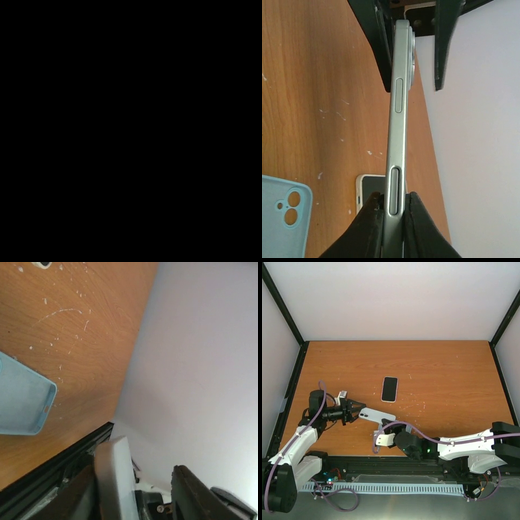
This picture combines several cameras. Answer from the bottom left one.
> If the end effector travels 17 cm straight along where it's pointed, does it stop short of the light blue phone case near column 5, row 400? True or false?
false
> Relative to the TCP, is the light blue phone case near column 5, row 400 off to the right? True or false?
false
